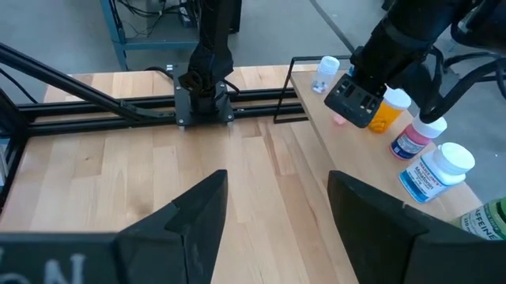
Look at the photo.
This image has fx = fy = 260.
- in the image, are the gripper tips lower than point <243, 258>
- No
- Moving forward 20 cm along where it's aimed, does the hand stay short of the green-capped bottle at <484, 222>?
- No
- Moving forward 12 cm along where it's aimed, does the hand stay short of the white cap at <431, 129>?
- Yes
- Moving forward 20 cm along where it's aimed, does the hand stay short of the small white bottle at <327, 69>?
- Yes
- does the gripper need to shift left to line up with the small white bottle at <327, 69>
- No
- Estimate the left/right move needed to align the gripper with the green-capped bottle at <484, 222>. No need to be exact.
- Right by 25 cm
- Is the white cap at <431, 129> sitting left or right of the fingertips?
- Right
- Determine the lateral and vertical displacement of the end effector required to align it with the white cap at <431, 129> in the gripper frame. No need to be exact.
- Right by 23 cm, then down by 5 cm
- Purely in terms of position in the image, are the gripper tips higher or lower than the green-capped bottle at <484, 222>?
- Higher
